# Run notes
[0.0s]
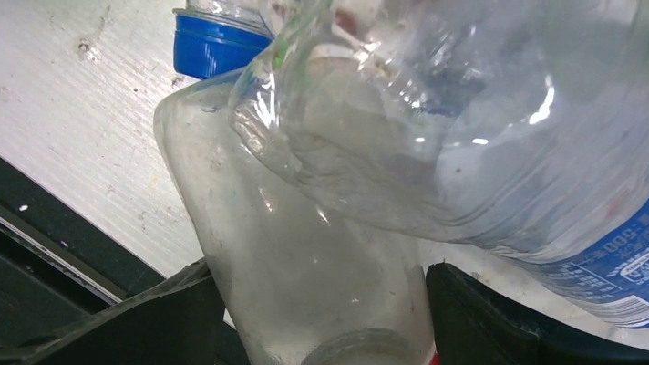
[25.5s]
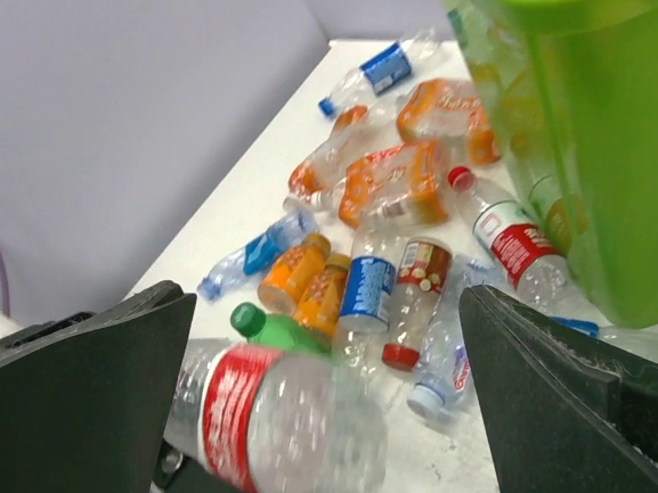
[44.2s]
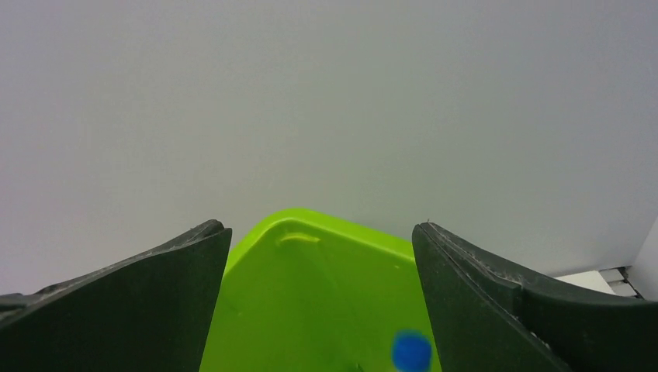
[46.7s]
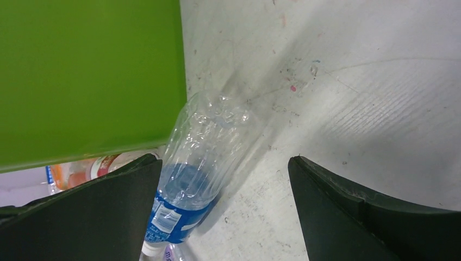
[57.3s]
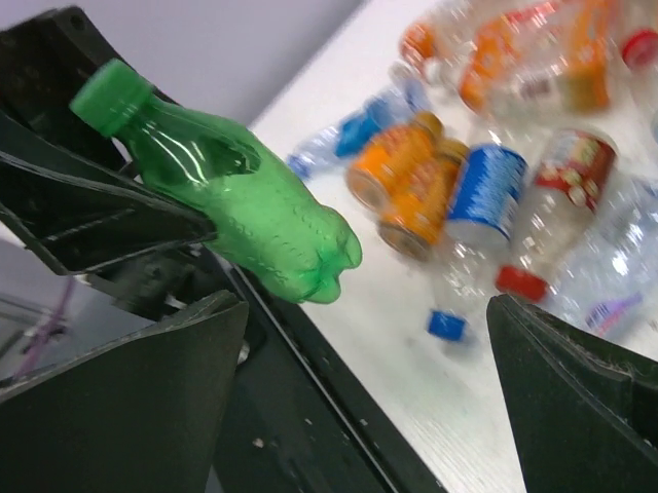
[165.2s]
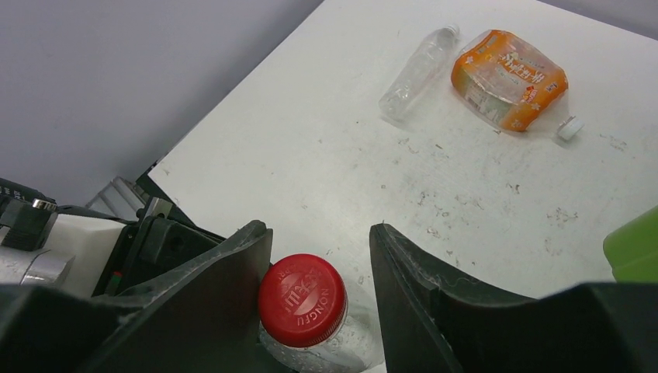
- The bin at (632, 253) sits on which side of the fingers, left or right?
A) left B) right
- B
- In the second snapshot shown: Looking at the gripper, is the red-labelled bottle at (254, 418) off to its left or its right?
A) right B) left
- B
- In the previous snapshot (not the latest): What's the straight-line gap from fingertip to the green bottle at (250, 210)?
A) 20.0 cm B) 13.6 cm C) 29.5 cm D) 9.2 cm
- D
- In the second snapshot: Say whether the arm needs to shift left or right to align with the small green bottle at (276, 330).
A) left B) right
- A
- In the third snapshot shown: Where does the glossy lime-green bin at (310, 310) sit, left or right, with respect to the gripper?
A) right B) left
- B
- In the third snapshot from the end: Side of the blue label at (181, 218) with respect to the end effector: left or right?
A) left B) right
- A
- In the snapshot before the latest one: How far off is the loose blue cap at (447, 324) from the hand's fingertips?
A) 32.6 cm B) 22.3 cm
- B
